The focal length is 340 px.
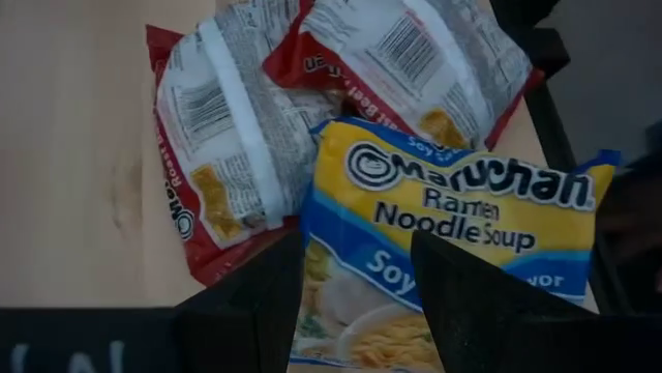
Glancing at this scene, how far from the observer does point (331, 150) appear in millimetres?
123

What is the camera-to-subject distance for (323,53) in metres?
0.156

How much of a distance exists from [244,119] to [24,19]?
0.569 feet

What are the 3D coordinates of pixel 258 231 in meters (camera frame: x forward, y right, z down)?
(0.167, -0.038, 0.021)

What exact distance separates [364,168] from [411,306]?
52mm

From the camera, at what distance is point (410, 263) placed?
0.392ft

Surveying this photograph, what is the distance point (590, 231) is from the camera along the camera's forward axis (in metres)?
0.124

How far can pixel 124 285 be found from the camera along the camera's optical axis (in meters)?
0.166

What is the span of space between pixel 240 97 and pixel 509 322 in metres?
0.135

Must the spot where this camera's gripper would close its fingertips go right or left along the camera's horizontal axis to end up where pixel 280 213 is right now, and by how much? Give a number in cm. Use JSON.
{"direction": "left", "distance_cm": 3.5}

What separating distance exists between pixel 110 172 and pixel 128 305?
0.072 metres

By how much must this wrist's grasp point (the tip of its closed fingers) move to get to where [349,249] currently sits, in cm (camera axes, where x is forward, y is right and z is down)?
(1.0, -0.5, 0.2)

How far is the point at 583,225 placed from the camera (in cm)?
12.3

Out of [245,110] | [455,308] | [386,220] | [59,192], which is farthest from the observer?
[59,192]

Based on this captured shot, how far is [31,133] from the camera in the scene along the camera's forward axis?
18.3cm

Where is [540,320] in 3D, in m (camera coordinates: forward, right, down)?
(0.053, 0.033, 0.021)

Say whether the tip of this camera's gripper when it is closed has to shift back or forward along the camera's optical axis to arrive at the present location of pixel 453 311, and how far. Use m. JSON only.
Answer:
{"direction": "back", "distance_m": 0.032}

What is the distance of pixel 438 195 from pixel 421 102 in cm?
6.0

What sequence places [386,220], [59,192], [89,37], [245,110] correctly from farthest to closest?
[89,37] > [59,192] > [245,110] > [386,220]

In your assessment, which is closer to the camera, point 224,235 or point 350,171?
point 350,171

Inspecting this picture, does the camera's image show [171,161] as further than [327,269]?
Yes

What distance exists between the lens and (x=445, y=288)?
0.081m

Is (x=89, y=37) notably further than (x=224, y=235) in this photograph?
Yes

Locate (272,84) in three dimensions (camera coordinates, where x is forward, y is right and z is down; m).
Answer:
(0.162, -0.030, -0.051)

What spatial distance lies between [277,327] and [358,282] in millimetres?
53

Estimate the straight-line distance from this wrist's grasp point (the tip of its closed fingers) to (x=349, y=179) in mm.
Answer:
26

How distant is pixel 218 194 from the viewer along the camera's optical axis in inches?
6.19
